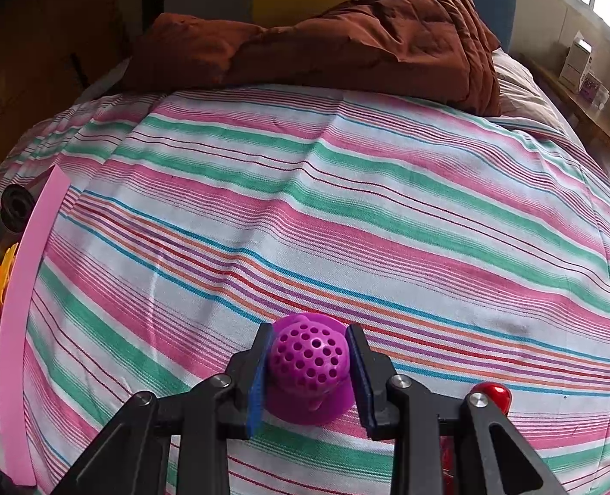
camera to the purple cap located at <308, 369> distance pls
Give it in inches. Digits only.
3.5

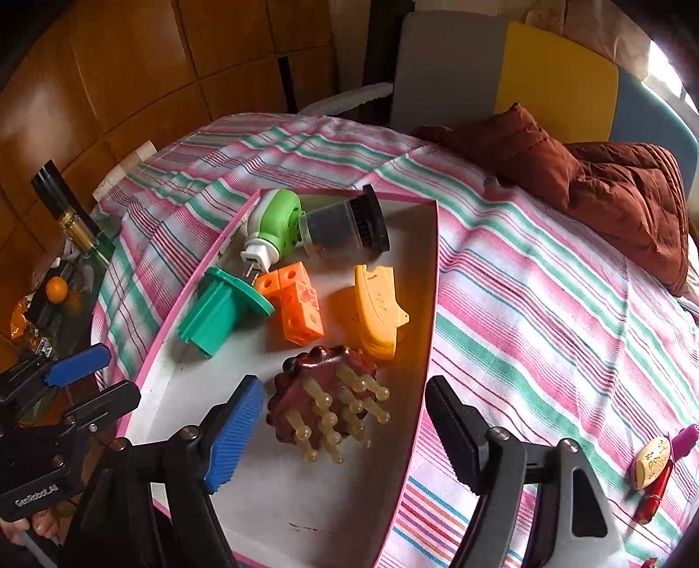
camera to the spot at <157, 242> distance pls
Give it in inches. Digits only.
10.8

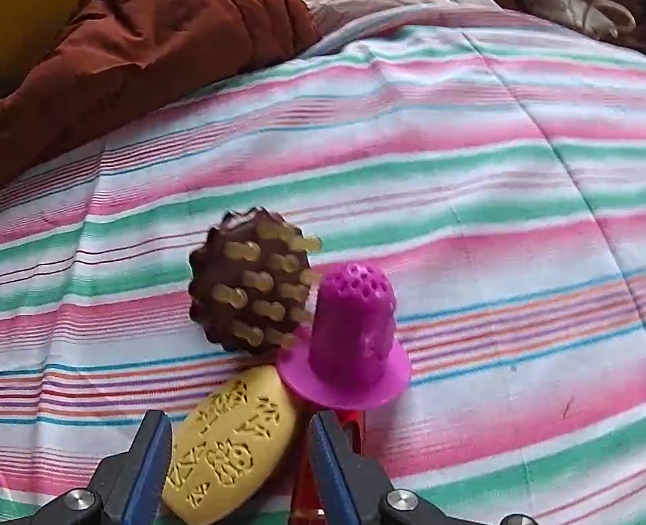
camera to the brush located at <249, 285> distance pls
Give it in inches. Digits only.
6.1

